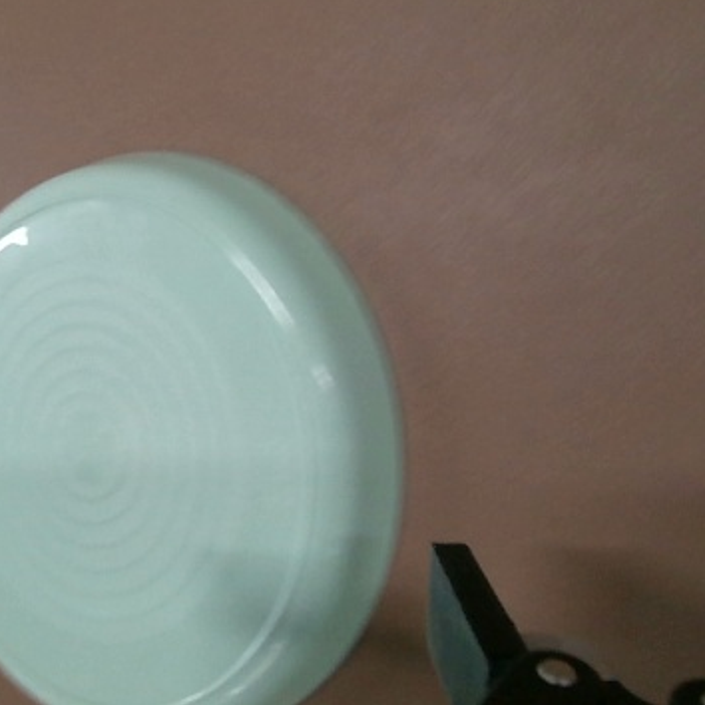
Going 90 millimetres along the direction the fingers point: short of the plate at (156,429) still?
nope

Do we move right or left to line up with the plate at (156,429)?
It's left for the plate at (156,429).

